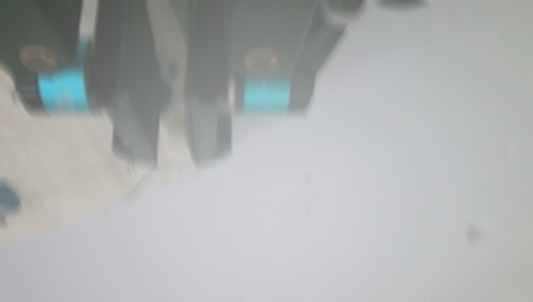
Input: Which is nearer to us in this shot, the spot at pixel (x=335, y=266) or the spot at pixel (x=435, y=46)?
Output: The spot at pixel (x=435, y=46)
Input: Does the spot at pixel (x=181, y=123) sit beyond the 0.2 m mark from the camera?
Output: No
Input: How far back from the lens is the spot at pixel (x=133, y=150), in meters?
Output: 0.089 m
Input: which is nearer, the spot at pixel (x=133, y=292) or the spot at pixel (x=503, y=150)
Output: The spot at pixel (x=503, y=150)
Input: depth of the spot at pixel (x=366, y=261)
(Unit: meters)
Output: 0.150 m
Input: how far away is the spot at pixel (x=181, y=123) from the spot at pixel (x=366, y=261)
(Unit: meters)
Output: 0.086 m
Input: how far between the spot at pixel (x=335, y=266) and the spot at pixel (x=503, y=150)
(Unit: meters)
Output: 0.063 m
